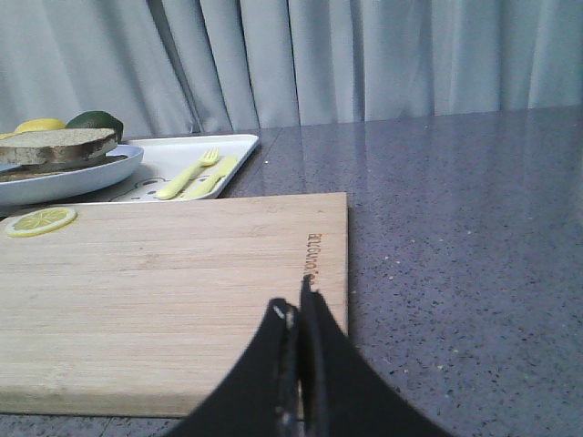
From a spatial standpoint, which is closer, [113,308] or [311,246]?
[113,308]

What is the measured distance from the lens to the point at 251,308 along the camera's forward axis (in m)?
0.260

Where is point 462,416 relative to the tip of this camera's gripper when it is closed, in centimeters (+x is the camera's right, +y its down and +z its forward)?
(7.3, 5.9, 8.2)

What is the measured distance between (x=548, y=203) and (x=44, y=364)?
15.45 inches

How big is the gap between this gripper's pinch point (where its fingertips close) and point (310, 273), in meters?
0.171

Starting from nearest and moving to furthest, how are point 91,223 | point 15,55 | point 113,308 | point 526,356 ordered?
point 526,356 < point 113,308 < point 91,223 < point 15,55

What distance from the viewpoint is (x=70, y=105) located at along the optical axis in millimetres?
807

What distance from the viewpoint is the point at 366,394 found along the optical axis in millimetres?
71

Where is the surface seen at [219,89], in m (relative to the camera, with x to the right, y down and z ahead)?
(-0.118, -0.203, 0.773)

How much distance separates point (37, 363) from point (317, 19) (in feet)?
2.060

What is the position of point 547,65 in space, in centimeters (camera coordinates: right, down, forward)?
(38.7, -21.3, 67.6)

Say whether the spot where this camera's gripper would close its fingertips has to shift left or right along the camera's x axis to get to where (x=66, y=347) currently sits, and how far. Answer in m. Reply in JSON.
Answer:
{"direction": "left", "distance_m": 0.123}

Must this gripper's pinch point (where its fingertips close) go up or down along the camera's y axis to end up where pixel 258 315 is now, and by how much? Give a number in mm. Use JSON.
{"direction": "down", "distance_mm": 29}

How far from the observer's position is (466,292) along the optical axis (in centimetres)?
28.1

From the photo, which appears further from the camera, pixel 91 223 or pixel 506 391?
pixel 91 223

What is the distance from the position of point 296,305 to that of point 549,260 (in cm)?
18.4

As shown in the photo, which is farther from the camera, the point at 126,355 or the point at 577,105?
the point at 577,105

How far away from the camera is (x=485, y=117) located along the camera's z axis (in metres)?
0.688

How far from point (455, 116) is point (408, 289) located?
20.07 inches

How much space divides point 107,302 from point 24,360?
0.055 m

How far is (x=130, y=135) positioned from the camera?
0.820 metres

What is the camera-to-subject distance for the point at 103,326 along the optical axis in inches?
10.20

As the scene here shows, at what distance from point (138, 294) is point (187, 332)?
5.9 cm

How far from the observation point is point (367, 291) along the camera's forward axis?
29.2cm

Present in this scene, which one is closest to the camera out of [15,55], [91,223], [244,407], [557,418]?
[244,407]

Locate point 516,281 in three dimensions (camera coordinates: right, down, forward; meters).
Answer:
(0.145, 0.047, 0.287)

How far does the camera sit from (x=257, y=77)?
2.459 feet
